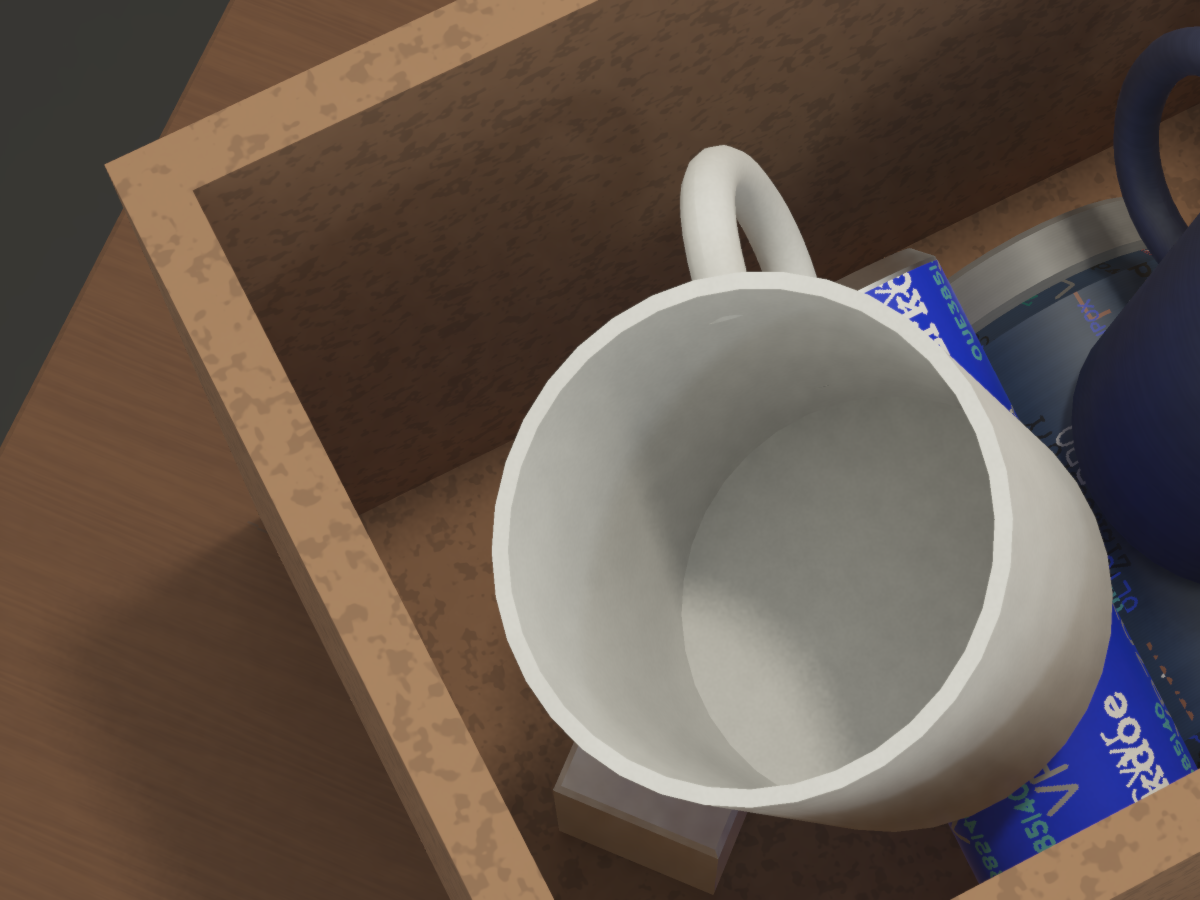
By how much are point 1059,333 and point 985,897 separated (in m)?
0.201

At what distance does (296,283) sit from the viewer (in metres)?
0.573

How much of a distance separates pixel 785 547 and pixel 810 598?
0.012 meters

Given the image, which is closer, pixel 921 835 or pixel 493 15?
pixel 493 15

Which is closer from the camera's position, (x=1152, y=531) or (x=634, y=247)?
(x=1152, y=531)

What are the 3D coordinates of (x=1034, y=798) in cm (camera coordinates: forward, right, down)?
(58.7, 9.0, 7.2)

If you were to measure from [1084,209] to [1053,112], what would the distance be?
0.055 meters

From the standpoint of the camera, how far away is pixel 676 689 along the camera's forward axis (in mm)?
568

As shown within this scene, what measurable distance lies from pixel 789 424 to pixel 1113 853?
5.62 inches

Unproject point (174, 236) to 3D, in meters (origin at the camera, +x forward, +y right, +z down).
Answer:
(0.511, -0.077, -0.039)

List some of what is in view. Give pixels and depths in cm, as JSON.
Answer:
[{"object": "mug", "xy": [794, 546], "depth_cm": 58.2}]

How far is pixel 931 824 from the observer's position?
56.1 cm

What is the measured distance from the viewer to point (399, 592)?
0.715 m

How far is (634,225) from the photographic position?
0.635m

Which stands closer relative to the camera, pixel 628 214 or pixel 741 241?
pixel 628 214

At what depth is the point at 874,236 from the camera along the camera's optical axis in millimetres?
722

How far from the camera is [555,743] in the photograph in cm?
70.2

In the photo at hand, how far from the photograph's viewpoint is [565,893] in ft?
2.264
